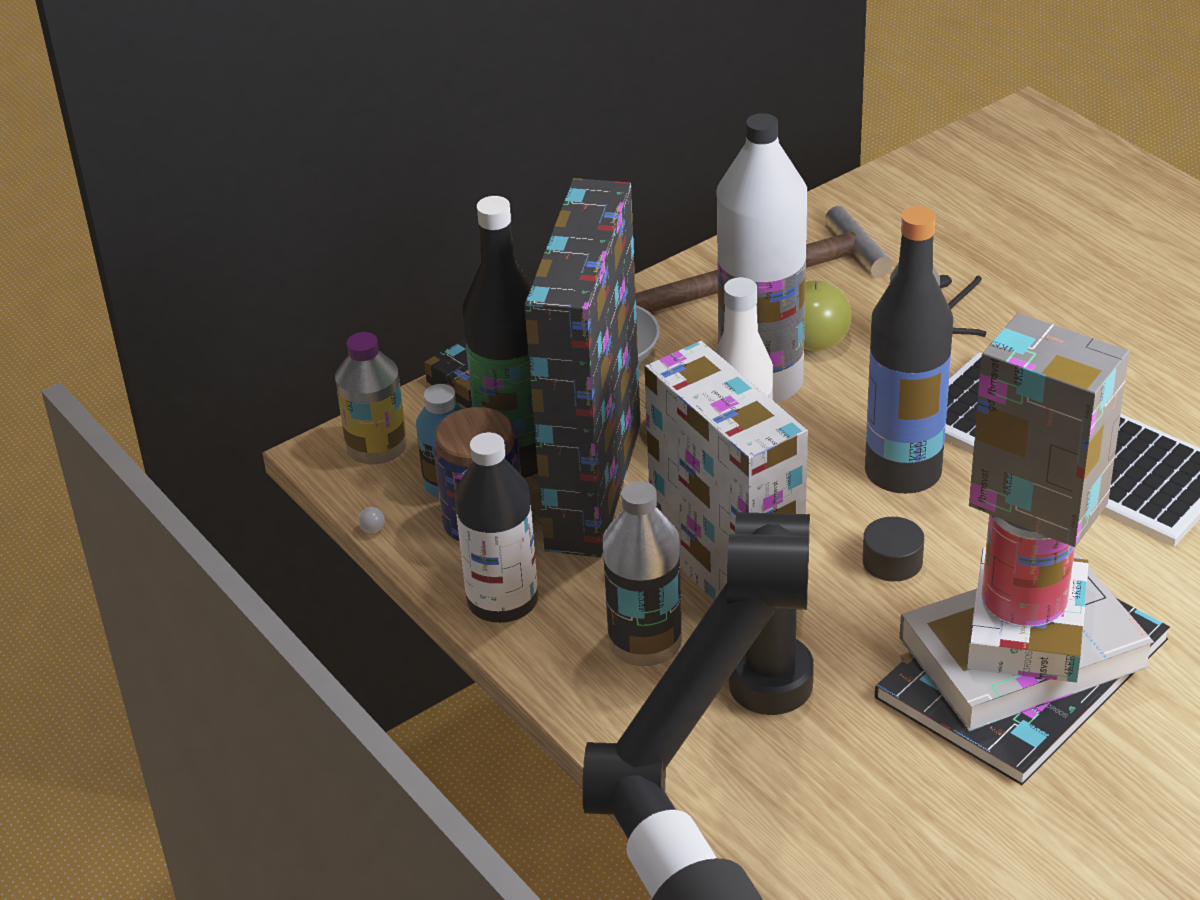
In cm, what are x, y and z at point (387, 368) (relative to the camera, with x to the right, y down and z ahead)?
(-20.9, -8.0, 218.2)

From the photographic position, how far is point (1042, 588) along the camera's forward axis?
1872mm

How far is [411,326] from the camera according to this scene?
272.4cm

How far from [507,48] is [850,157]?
668mm

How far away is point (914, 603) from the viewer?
2047 mm

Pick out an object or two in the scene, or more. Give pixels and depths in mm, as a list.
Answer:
- box (717, 455): 1937 mm
- can (1025, 574): 1862 mm

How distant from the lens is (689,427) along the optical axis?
1962 millimetres

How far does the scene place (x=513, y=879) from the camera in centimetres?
159.9

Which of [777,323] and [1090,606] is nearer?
[1090,606]

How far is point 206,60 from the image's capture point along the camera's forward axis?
7.683ft

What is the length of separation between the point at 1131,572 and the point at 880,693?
0.29 metres

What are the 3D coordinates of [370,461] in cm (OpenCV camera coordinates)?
(-23.0, 1.2, 222.8)

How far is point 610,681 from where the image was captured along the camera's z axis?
198.8 centimetres

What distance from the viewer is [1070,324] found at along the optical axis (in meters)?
2.36

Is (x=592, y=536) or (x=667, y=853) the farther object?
(x=592, y=536)

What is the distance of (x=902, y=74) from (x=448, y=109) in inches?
77.72

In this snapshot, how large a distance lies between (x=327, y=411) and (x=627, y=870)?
72.3cm

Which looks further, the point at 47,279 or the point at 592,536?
the point at 47,279
